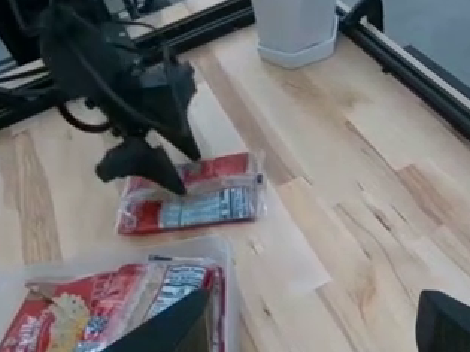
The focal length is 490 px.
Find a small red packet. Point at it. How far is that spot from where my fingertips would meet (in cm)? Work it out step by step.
Where the fingertips would meet: at (316, 312), depth ≈ 10.9 cm
Small red packet: at (223, 179), depth ≈ 59.3 cm
Ahead = object depth − fingertip depth = 59.3 − 10.9 = 48.4 cm
Right of the fingertips ≈ -6.8 cm
Down from the fingertips ≈ -7.9 cm
Distance = √(ahead² + right² + down²) = √(48.4² + (-6.8)² + (-7.9)²) = 49.5 cm
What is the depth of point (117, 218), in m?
0.596
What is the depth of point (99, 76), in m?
0.462
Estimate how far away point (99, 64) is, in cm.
46.2
